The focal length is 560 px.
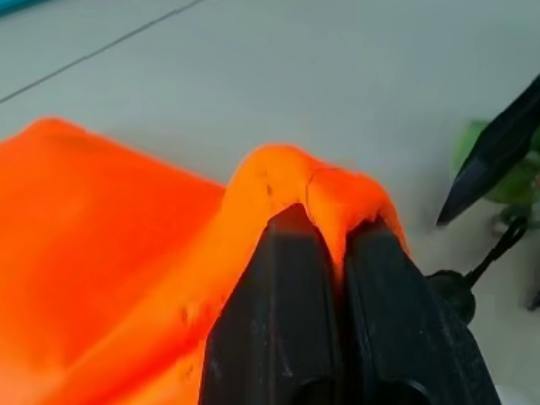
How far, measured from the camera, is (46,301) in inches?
5.85

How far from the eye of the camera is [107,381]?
12.8 cm

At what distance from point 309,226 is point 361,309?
0.017m

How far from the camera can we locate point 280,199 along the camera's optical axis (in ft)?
0.305

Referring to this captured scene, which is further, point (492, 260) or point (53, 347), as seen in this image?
point (492, 260)

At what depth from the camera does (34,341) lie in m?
0.138

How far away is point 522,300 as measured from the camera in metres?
0.204

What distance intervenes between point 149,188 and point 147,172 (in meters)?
0.011

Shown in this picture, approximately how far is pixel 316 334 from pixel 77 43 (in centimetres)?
31.8

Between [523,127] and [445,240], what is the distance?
5.4cm

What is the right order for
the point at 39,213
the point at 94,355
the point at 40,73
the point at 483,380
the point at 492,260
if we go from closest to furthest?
the point at 483,380 < the point at 94,355 < the point at 39,213 < the point at 492,260 < the point at 40,73

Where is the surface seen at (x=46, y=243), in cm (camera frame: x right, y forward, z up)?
(-6.7, 16.7, -1.2)

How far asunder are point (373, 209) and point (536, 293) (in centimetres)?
15.0

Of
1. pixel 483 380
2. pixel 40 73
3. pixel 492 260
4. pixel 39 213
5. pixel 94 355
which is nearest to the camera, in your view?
pixel 483 380

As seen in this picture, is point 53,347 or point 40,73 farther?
point 40,73

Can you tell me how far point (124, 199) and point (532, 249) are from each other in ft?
0.519

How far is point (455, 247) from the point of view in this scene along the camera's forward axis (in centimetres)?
22.2

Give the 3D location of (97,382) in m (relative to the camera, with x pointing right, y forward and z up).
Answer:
(-0.039, 0.128, -0.041)

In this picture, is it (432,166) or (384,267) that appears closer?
(384,267)

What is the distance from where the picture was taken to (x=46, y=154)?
0.201 metres

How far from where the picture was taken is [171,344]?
123 millimetres

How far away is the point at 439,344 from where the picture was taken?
0.065 m

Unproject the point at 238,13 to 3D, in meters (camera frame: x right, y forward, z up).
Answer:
(-0.022, 0.378, 0.129)
